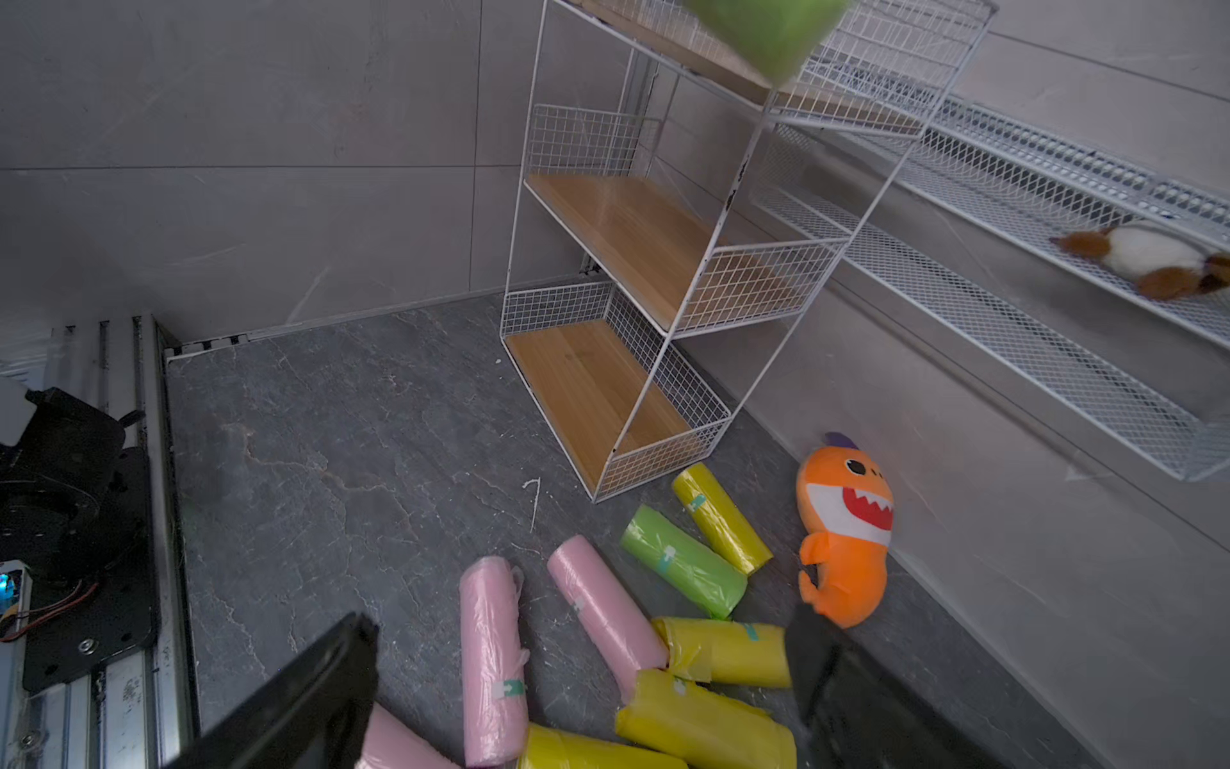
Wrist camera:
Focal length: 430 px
Q1. camera to the pink roll seen at [617, 626] distance pls
A1. 39.4 cm.

Q2. What gripper opening do I need for the pink roll seen at [617, 626]?
A2. 5.1 cm.

Q3. i need the depth for the lime-green roll seen at [655, 540]
A3. 45.9 cm.

Q4. Estimate the camera's range to the yellow roll seen at [732, 537].
A4. 49.1 cm.

